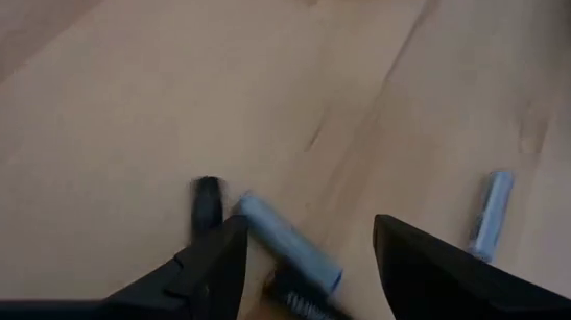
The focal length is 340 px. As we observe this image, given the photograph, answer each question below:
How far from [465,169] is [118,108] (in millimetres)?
149

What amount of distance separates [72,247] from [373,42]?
14.9 cm

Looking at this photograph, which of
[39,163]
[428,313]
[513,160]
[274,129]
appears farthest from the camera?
[513,160]

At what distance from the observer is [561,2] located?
22.7cm

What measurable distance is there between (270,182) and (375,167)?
0.152 ft

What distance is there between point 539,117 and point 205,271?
0.20m

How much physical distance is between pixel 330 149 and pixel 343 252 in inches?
1.61

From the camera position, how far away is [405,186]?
14.4cm

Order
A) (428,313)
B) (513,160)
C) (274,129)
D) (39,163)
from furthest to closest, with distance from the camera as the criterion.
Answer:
(513,160)
(274,129)
(39,163)
(428,313)

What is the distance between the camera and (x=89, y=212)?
0.339 ft

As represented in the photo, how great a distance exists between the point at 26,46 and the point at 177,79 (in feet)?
0.17

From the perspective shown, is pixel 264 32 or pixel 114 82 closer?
pixel 114 82

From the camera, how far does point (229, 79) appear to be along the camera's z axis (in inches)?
5.25

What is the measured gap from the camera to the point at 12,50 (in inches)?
4.37

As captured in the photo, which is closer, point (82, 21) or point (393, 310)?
point (393, 310)

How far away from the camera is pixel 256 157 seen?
0.415 ft

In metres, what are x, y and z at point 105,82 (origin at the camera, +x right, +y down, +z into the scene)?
(-0.063, -0.027, 0.118)

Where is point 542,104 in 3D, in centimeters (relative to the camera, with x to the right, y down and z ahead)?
(14.2, -3.0, 19.0)

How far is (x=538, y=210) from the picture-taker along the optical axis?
0.539ft

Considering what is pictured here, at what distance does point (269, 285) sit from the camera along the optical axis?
0.11 metres

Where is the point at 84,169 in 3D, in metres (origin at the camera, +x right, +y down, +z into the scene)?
(-0.065, 0.003, 0.107)

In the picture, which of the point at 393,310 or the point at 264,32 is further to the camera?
the point at 264,32

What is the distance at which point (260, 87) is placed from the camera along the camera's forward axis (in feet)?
0.45
